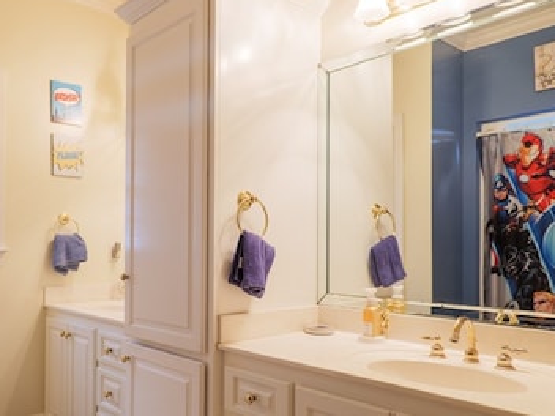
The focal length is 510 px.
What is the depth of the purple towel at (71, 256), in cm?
310.7
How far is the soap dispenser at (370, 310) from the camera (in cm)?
195.6
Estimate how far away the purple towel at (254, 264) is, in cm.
184.2
